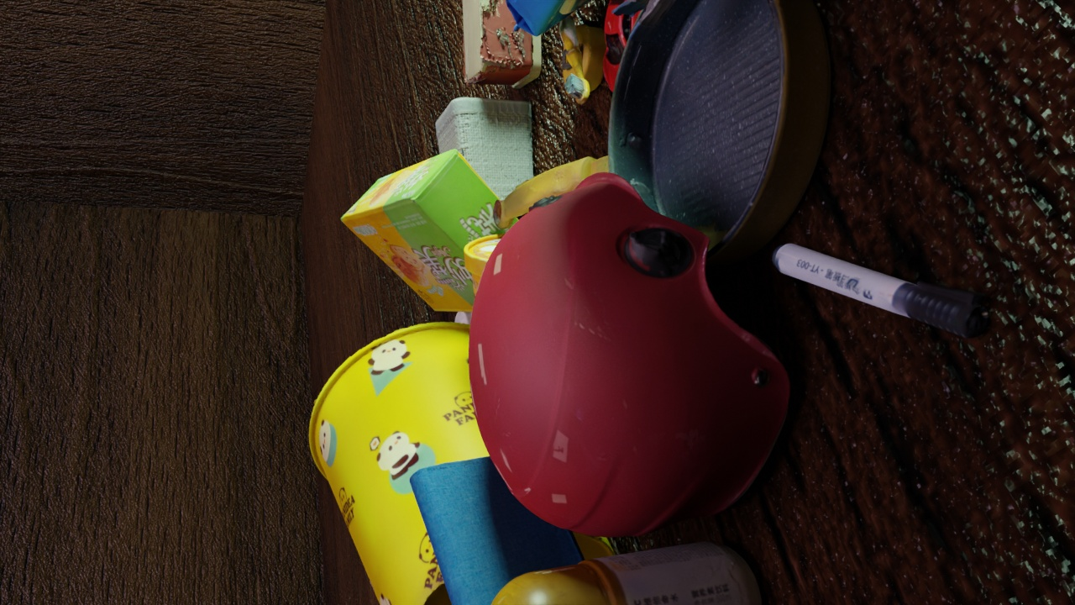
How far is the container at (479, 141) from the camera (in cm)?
84.1
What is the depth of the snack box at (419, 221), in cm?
80.4
